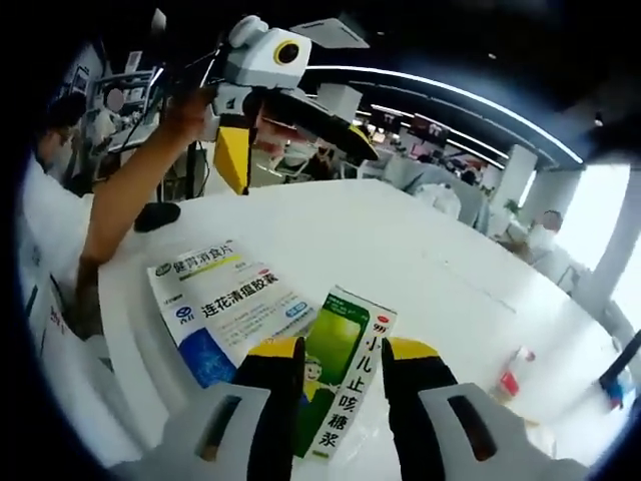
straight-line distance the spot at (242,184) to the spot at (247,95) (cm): 11.0
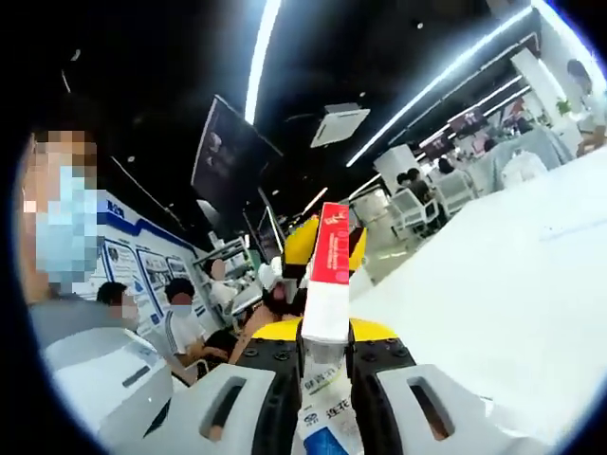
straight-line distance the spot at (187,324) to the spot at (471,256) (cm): 192.1
